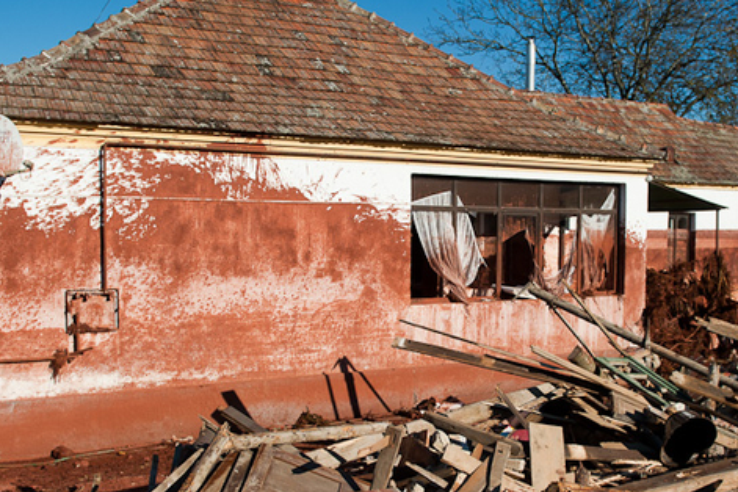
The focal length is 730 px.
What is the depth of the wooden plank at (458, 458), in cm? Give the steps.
Endpoints: (443, 450), (477, 467)
Physical size ≈ 32.9 cm
Size in pixels = √((477 − 443)² + (467 − 450)²) = 38 px
Depth = focal length × physical size ÷ size in pixels = 730 × 32.9 ÷ 38 = 632.0 cm
